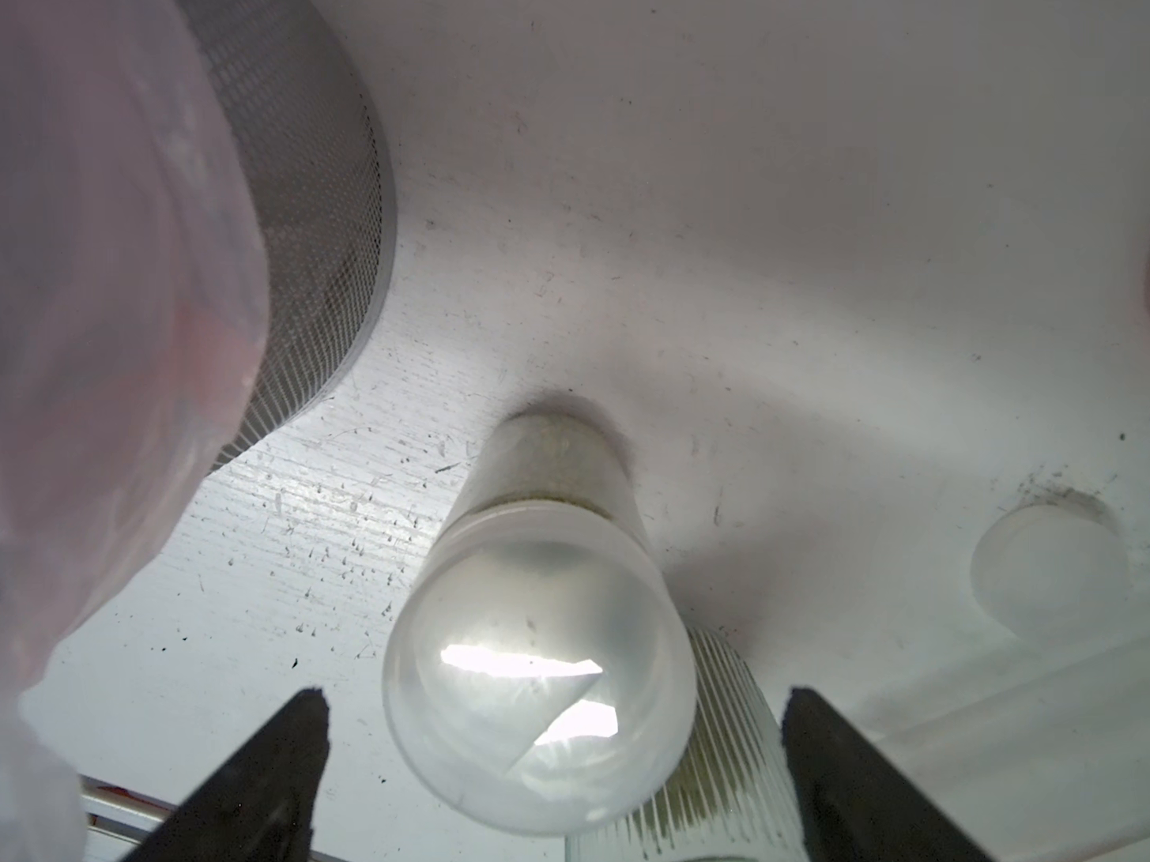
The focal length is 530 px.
What's the straight distance from the small translucent cap at pixel <1046, 569> over to the short jar at pixel <537, 683>?
=> ~26.1 centimetres
For the small translucent cap at pixel <1046, 569>, is its width over 10 centimetres? Reply YES or NO.
=> NO
If you measured from the camera, would the short jar at pixel <537, 683> or the small translucent cap at pixel <1046, 569> be closer?
=> The short jar is closest.
